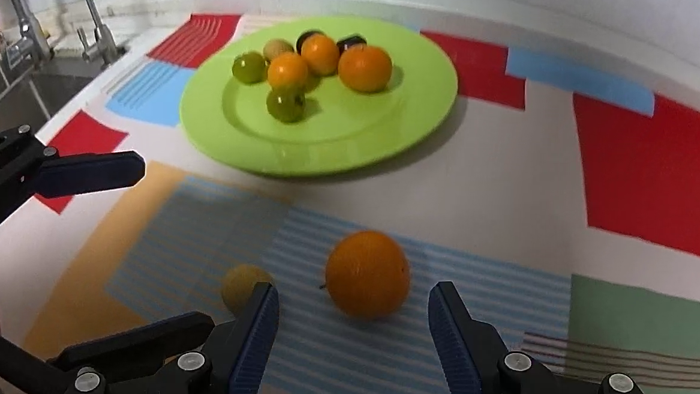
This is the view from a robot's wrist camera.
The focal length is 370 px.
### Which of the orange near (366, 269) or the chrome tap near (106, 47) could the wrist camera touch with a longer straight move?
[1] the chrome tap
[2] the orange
1

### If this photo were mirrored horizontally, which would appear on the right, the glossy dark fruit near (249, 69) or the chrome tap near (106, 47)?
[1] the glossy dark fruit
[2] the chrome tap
2

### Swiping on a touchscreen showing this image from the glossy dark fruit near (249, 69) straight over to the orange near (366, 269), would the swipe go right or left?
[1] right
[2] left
1

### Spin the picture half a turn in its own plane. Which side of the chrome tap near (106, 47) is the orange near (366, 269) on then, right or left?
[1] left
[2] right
1

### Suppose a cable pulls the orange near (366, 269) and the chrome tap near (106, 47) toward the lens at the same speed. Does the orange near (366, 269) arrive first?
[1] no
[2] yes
2

